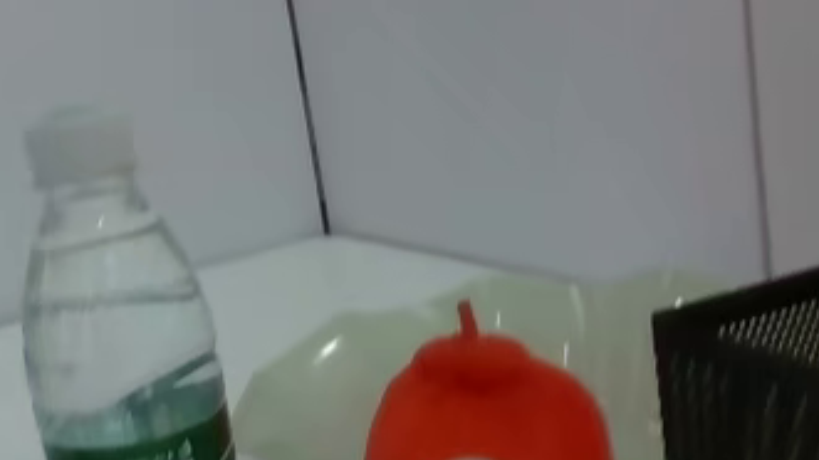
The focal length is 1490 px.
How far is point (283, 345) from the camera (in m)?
0.81
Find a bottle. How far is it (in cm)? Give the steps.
Location: (122, 362)
Endpoints: (35, 412), (222, 376)
Size in pixels = sqrt((222 - 35)^2 + (412 - 376)^2) = 190 px
Physical size ≈ 5.8 cm
Distance from the camera = focal length * physical size / size in pixels = 1490 * 5.8 / 190 = 45.5 cm
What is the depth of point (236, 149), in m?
1.02
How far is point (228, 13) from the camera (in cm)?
99.8
